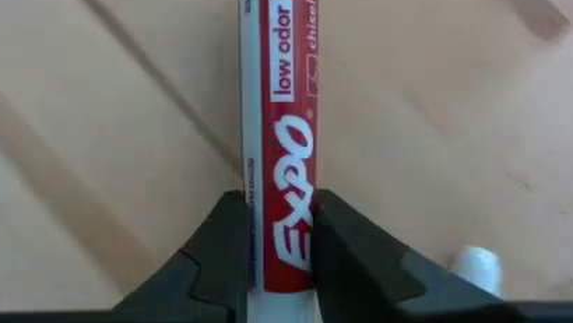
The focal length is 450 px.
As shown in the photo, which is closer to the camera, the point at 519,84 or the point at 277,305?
the point at 277,305

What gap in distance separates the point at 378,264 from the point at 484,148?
6.0 cm

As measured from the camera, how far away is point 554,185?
0.390 feet

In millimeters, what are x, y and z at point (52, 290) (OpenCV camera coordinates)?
(-62, 34, 115)

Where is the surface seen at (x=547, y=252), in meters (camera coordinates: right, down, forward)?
(0.064, 0.022, 0.119)

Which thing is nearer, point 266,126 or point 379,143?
point 266,126

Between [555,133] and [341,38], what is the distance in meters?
0.058

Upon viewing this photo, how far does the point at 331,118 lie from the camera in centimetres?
11.7

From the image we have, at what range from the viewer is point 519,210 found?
4.68 inches

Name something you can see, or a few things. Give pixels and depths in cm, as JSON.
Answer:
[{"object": "red-and-white marker", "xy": [280, 99], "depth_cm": 9.1}]

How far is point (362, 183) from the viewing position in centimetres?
11.7

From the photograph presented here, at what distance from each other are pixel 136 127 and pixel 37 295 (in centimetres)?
5.1

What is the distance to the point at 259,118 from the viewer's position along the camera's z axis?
0.093 metres

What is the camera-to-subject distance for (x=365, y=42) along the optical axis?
0.117 metres

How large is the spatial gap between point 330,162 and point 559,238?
5.9 cm

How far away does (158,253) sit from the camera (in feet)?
0.381

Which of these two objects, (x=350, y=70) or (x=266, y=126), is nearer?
(x=266, y=126)

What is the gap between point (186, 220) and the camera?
11.6 centimetres
